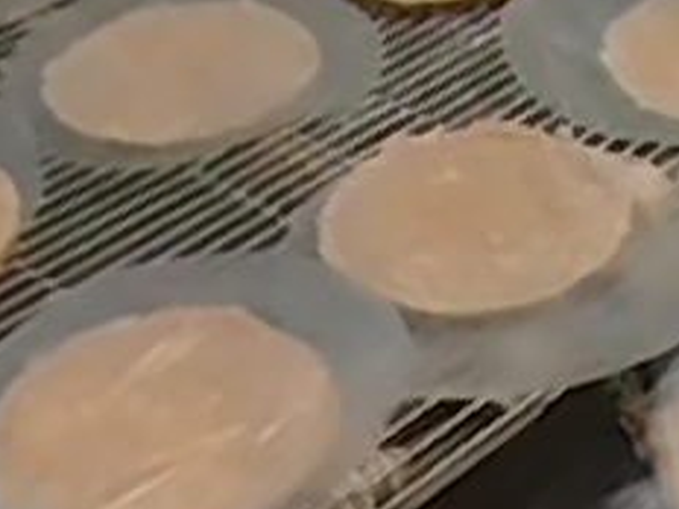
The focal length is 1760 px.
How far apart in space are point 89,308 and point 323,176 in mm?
89

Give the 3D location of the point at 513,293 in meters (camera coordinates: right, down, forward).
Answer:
(0.047, 0.011, 0.475)

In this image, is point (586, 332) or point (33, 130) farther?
point (33, 130)

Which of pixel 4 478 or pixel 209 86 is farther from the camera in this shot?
pixel 209 86

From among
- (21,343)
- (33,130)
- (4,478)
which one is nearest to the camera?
(4,478)

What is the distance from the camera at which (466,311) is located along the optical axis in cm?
47.2

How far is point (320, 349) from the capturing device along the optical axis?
0.459m

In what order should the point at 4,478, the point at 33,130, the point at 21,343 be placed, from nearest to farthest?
the point at 4,478 < the point at 21,343 < the point at 33,130

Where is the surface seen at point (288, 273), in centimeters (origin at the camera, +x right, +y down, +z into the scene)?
(-1.4, 0.5, 48.8)

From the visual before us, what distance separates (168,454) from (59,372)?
0.146 feet

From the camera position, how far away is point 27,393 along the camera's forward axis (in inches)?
18.04

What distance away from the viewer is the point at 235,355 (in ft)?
1.520

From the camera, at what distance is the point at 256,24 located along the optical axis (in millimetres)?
607

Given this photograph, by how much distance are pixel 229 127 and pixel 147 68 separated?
4.4 centimetres

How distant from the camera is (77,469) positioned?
43.3 cm

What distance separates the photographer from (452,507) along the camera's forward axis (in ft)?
3.028

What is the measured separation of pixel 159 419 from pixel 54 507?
3.7 centimetres

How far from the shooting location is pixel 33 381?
462 mm

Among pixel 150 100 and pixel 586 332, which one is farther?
pixel 150 100

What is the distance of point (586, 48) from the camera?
0.569 meters

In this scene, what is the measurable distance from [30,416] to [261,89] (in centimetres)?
16.3

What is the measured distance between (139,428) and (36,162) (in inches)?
5.10

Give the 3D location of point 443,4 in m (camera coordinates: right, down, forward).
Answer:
(0.036, -0.086, 0.608)
